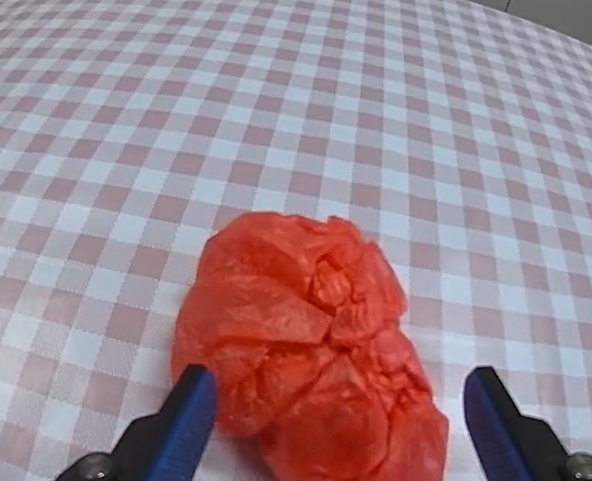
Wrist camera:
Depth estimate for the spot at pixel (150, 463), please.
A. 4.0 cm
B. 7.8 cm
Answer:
B. 7.8 cm
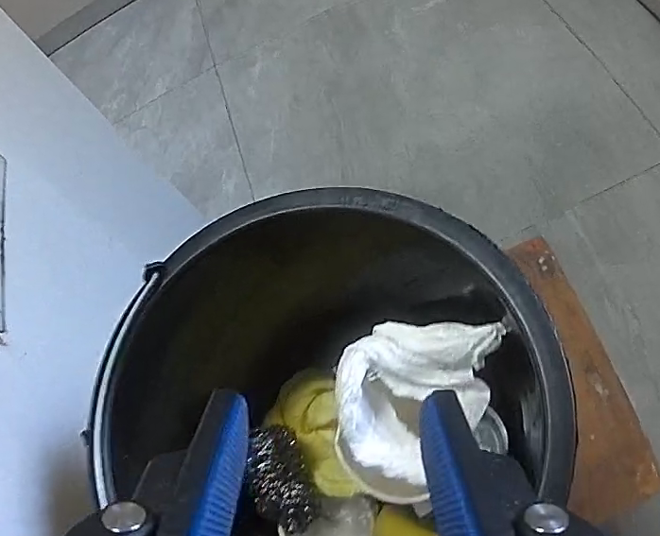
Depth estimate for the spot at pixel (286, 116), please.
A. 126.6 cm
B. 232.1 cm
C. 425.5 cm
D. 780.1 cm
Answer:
A. 126.6 cm
